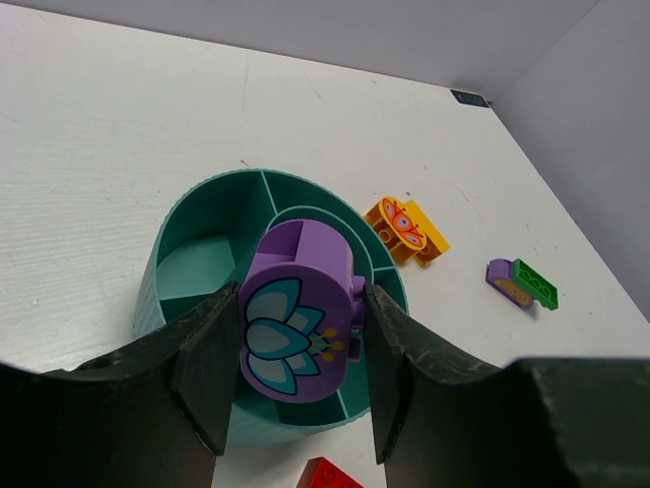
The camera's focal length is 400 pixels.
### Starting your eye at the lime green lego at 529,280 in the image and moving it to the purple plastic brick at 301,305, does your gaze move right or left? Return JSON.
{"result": "left"}

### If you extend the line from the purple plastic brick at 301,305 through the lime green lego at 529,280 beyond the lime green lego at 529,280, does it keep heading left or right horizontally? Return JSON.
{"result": "right"}

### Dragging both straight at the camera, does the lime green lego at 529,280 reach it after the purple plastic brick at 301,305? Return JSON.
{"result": "yes"}

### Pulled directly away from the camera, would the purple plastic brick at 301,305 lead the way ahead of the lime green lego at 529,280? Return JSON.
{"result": "no"}

